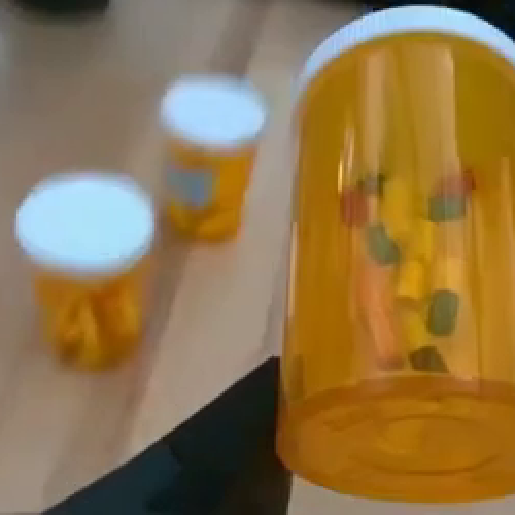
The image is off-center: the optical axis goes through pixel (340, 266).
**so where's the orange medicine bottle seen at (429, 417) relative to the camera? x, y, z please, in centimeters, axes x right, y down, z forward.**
(1.0, 1.8, 7.8)

